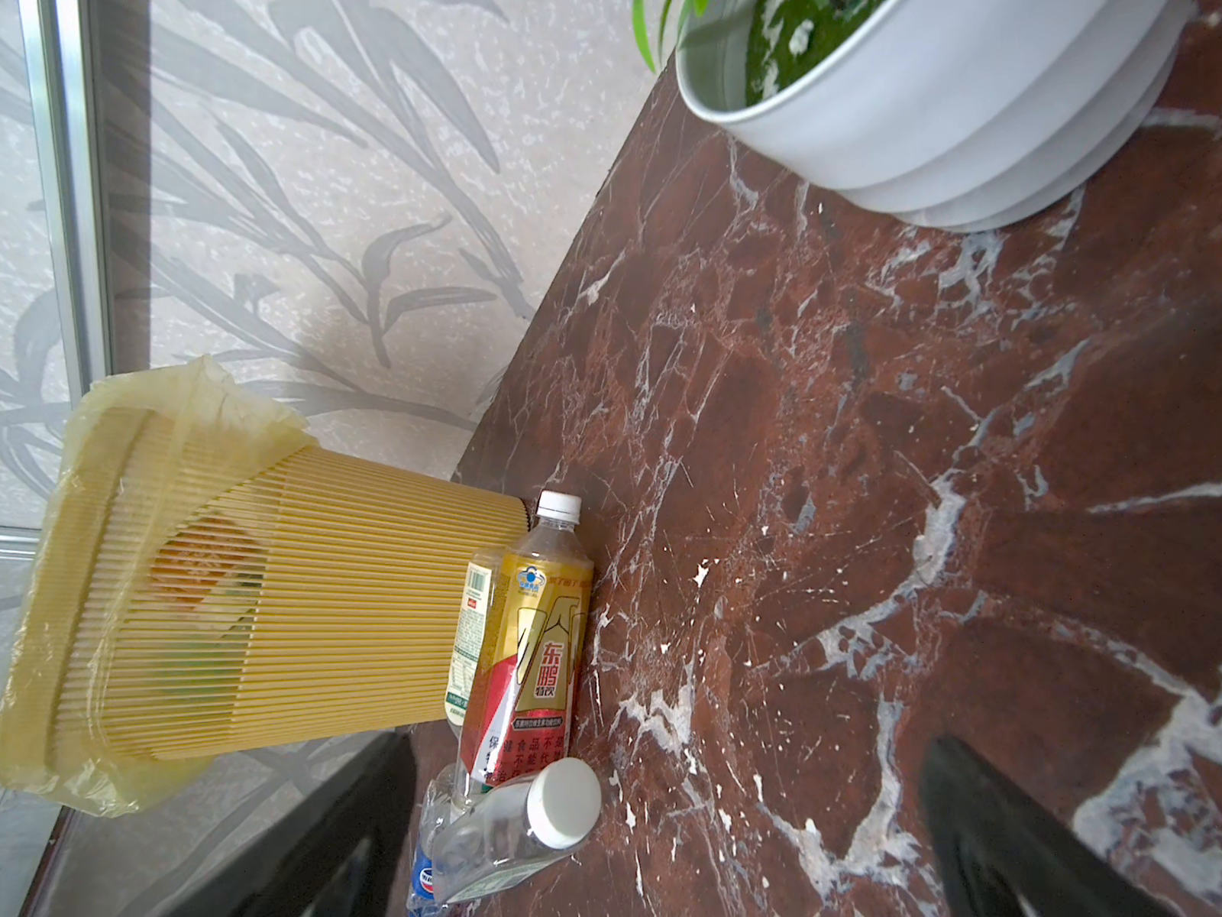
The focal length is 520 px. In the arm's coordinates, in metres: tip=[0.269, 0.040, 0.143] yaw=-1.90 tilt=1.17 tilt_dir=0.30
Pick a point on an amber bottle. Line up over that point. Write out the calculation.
Amber bottle: at (535, 635)
Going straight down, the gripper lands at: (986, 720)
Gap right in the picture ≈ -0.251 m
Gap up in the picture ≈ 0.038 m
Picture right, in the arm's axes = (cos(yaw), sin(yaw)) = (cos(-1.90), sin(-1.90)) = (-0.323, -0.946)
Picture up, in the arm's axes = (-sin(yaw), cos(yaw)) = (0.946, -0.323)
Move = gap right * picture right + gap up * picture up = -0.251 * (-0.323, -0.946) + 0.038 * (0.946, -0.323) = (0.117, 0.225) m
Target = tip + move = (0.269, 0.040) + (0.117, 0.225) = (0.386, 0.265) m
Distance to move = sqrt(0.117^2 + 0.225^2) = 0.254 m
Lined up already (within 0.02 m)? 0.254 >= 0.02, so no
